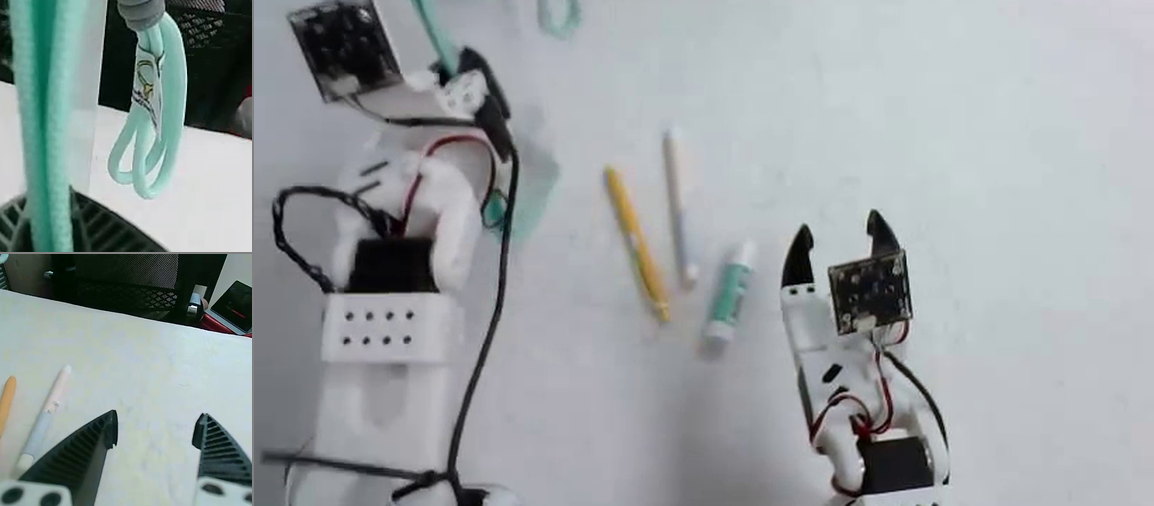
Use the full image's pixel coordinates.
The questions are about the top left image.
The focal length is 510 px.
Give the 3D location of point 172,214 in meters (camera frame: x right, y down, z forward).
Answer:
(0.034, 0.066, 0.389)

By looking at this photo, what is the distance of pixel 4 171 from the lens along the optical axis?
1.212ft

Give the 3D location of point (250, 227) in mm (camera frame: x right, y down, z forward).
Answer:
(93, 76, 404)

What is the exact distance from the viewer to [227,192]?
0.423 m

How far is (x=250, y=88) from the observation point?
73.0cm

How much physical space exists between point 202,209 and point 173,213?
0.026 metres

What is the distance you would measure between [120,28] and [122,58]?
46 mm

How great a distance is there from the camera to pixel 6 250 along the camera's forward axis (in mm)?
107

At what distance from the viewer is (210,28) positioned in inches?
26.94

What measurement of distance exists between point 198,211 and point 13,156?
0.480 feet

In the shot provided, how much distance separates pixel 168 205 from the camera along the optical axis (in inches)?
15.50

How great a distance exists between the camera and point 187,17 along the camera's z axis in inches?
26.79

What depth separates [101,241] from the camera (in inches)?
4.52
